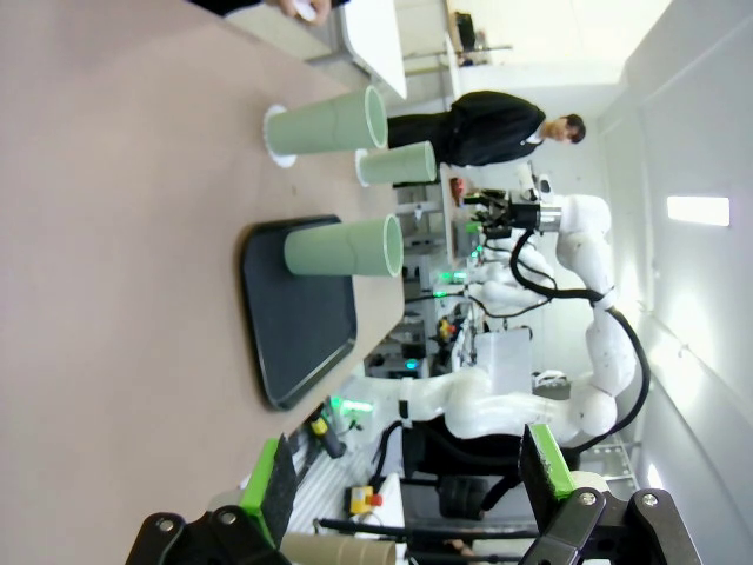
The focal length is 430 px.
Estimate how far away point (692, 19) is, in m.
2.04
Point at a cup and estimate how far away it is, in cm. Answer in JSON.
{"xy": [357, 247], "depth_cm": 57.4}
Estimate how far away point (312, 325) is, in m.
0.69
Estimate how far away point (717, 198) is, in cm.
232.2
